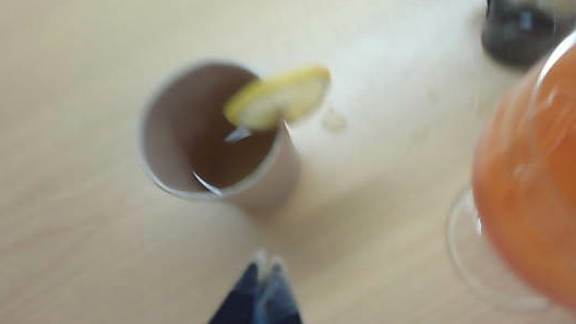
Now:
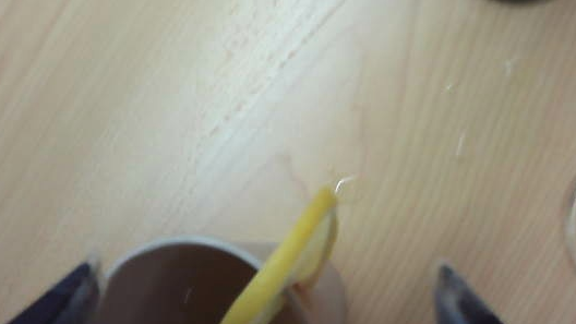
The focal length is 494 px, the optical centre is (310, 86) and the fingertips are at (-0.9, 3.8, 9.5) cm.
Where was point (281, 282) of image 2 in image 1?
[278, 91]
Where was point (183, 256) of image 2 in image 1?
[231, 84]
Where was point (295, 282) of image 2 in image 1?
[285, 107]
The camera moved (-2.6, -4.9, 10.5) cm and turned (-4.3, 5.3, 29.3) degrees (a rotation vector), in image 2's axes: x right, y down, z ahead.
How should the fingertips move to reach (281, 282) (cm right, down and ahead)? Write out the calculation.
Match in image 1: (278, 91)
Lens distortion: small
Corrected for the turn = (278, 91) rotated by (4.3, -5.3, -29.3) degrees = (231, 82)
Shift in y = 82 − 282 = -200 px
Pixels from centre = 82 − 86 = -4 px
Depth = (focal length × move down − pixels from centre × move ahead) ÷ shift = (494 × (-4.9) − (-4) × 10.5) ÷ (-200) = (-2420.6 − (-42)) ÷ (-200) = -2378.6 ÷ (-200) = 11.9 cm
Right of the camera = (x − centre x) × depth ÷ focal length = (281 − 310) × 11.9 ÷ 494 = -0.7 cm
Down from the camera = (y − centre y) × depth ÷ focal length = (282 − 86) × 11.9 ÷ 494 = 4.7 cm
From the fingertips = (right, down, depth) − fingertips = (-0.7, 4.7, 11.9) − (-0.9, 3.8, 9.5) = (0.2, 0.9, 2.4) cm
Between the fingers? no
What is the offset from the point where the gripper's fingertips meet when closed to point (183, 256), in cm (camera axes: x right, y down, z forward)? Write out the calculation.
Match in image 1: (231, 84)
Lens distortion: small
Corrected for the turn = (231, 84) rotated by (4.3, -5.3, -29.3) degrees = (185, 99)
Shift in y = 99 − 256 = -157 px
Pixels from centre = 99 − 86 = 13 px
Depth = (focal length × move down − pixels from centre × move ahead) ÷ shift = (494 × (-4.9) − 13 × 10.5) ÷ (-157) = (-2420.6 − 136.5) ÷ (-157) = -2557.1 ÷ (-157) = 16.3 cm
Right of the camera = (x − centre x) × depth ÷ focal length = (183 − 310) × 16.3 ÷ 494 = -4.2 cm
Down from the camera = (y − centre y) × depth ÷ focal length = (256 − 86) × 16.3 ÷ 494 = 5.6 cm
From the fingertips = (right, down, depth) − fingertips = (-4.2, 5.6, 16.3) − (-0.9, 3.8, 9.5) = (-3.3, 1.8, 6.8) cm
Between the fingers? no
